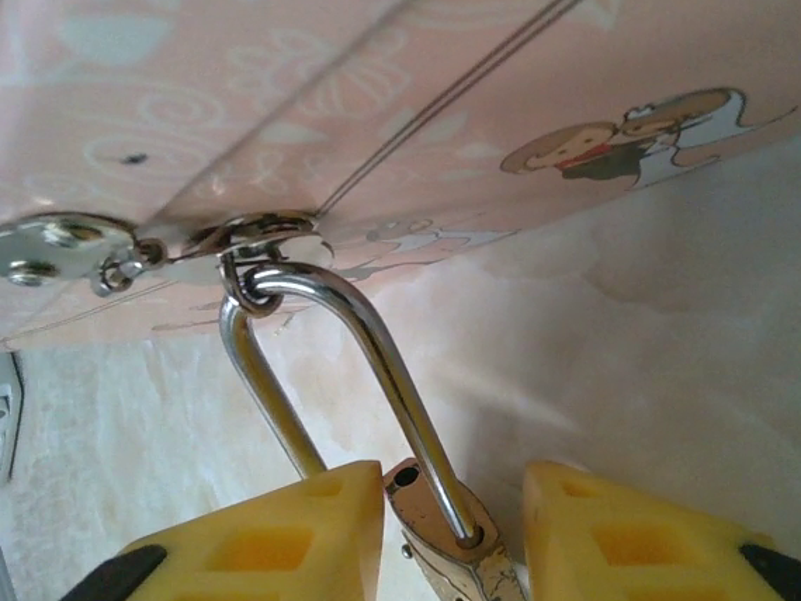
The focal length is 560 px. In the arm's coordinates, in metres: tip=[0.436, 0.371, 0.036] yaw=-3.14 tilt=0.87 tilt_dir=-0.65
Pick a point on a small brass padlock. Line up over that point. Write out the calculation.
Small brass padlock: at (447, 560)
Where the gripper would land: (453, 488)
Offset right in the picture ≈ -0.003 m
Offset up in the picture ≈ -0.014 m
Picture right, in the arm's axes = (cos(yaw), sin(yaw)) = (cos(-3.14), sin(-3.14)) = (-1.000, -0.002)
Picture up, in the arm's axes = (-sin(yaw), cos(yaw)) = (0.002, -1.000)
Move = offset right × picture right + offset up × picture up = -0.003 × (-1.000, -0.002) + (-0.014) × (0.002, -1.000) = (0.003, 0.014) m
Target = tip + move = (0.436, 0.371) + (0.003, 0.014) = (0.439, 0.385) m
Length of the move = √(0.003² + 0.014²) = 0.014 m
Already lined up (within 0.02 m)? 0.014 < 0.02, so yes
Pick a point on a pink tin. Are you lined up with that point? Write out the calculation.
Pink tin: at (423, 63)
Where the gripper would land: (453, 488)
Offset right in the picture ≈ 0.032 m (measured parallel to the ground, though from here the point appears left of the landing spot)
Offset up in the picture ≈ 0.051 m
Picture right, in the arm's axes = (cos(yaw), sin(yaw)) = (cos(-3.14), sin(-3.14)) = (-1.000, -0.002)
Picture up, in the arm's axes = (-sin(yaw), cos(yaw)) = (0.002, -1.000)
Move = offset right × picture right + offset up × picture up = 0.032 × (-1.000, -0.002) + 0.051 × (0.002, -1.000) = (-0.032, -0.051) m
Target = tip + move = (0.436, 0.371) + (-0.032, -0.051) = (0.404, 0.320) m
Length of the move = √((-0.032)² + (-0.051)²) = 0.060 m
Lined up (within 0.02 m)? 0.060 ≥ 0.02, so no
